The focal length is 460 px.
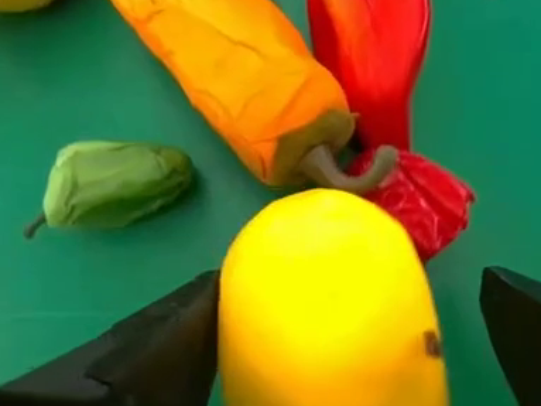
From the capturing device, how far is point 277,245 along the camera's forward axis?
0.09 m

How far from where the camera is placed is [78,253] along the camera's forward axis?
0.14m

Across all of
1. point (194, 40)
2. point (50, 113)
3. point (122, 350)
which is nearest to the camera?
point (122, 350)

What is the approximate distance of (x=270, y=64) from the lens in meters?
0.12

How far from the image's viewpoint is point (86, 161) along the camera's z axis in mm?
126

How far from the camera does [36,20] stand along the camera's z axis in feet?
0.56

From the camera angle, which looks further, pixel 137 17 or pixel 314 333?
pixel 137 17

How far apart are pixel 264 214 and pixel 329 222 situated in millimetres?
16

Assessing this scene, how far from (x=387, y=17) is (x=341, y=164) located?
4.1 cm

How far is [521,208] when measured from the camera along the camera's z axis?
0.427ft

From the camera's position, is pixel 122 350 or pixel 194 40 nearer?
pixel 122 350

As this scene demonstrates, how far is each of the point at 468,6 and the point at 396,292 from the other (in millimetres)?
118

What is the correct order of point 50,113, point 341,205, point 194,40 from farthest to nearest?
point 50,113
point 194,40
point 341,205

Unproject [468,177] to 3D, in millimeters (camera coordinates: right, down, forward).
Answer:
(60, -8, 135)

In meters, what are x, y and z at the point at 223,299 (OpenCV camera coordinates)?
(-0.009, 0.020, 0.095)

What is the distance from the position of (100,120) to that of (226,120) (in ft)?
0.20

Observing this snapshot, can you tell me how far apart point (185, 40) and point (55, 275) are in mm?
79

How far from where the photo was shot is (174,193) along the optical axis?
0.13m

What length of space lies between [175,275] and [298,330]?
0.210ft

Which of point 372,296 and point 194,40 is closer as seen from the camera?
point 372,296

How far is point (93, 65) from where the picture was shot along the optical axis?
0.537 ft

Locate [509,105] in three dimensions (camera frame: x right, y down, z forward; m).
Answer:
(0.076, -0.031, 0.141)

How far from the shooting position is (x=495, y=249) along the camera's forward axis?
12.7 cm
